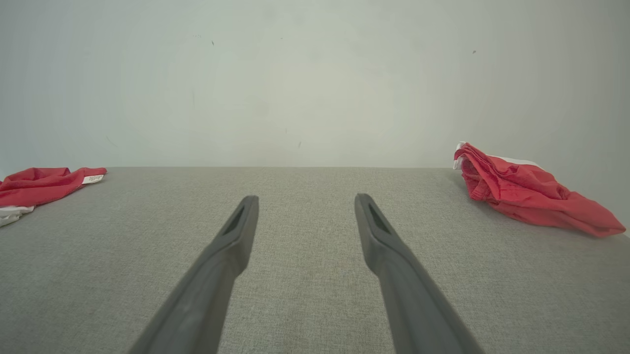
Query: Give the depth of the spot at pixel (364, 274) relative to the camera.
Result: It's 23.2 cm away.
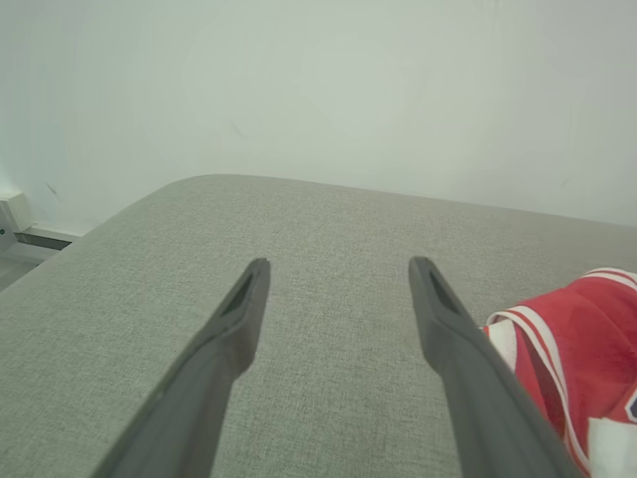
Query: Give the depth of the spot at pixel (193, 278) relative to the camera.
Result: It's 28.9 cm away.
